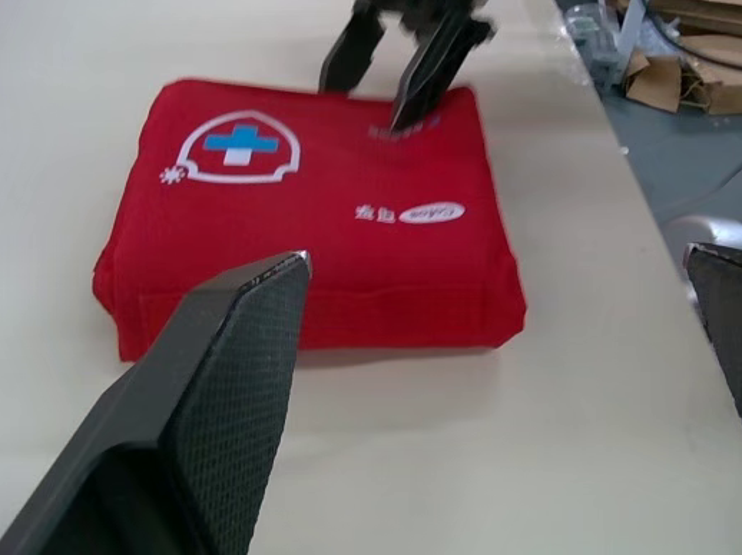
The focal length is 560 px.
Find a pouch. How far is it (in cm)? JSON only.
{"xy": [311, 213], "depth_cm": 24.7}
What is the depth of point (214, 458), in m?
0.06
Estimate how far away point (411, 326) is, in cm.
24.3
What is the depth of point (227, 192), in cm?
25.1
